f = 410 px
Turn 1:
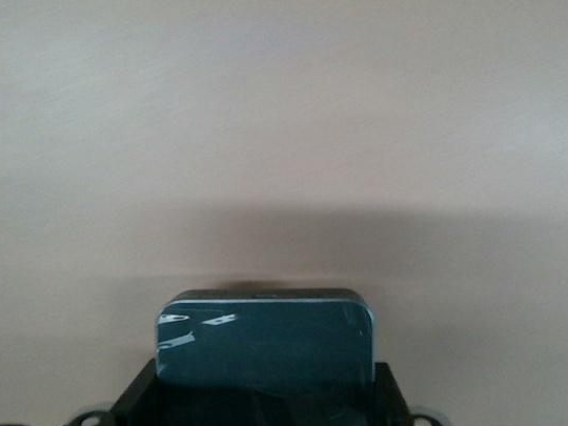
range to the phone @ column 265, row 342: 13 cm.
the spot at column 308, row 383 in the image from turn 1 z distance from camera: 13 cm.
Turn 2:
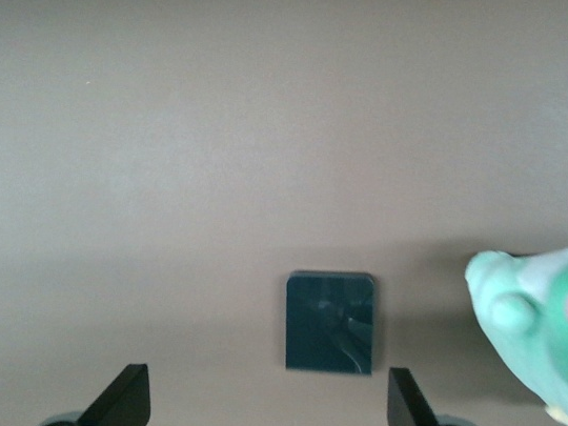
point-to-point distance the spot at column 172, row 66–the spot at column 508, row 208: 30 cm.
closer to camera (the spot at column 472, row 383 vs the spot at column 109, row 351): The spot at column 472, row 383.
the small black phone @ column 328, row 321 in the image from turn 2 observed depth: 34 cm.
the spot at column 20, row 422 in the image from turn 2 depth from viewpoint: 40 cm.
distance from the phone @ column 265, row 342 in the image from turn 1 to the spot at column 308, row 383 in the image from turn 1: 2 cm.
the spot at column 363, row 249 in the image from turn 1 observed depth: 18 cm.
